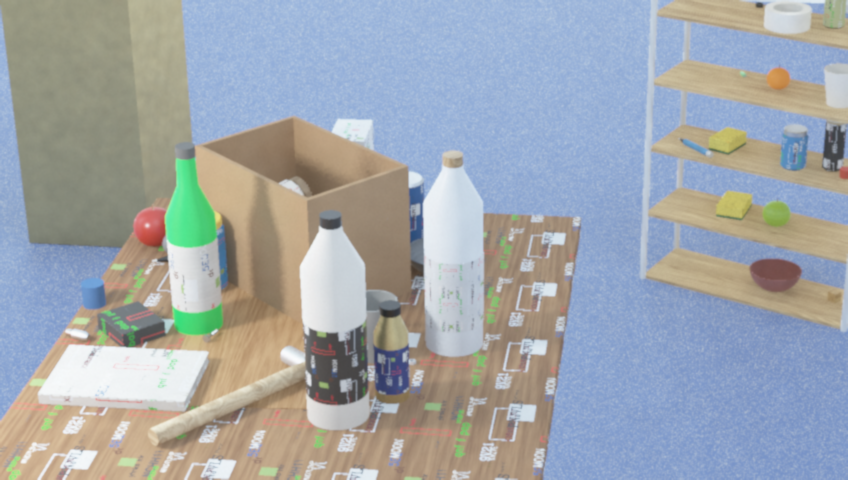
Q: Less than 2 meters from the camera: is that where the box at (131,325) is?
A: No.
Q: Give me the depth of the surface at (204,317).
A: Around 2.69 meters.
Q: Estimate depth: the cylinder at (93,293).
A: Around 2.78 meters.
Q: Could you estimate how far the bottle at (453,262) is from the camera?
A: Around 2.57 meters.
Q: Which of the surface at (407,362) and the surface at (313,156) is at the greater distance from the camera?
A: The surface at (313,156).
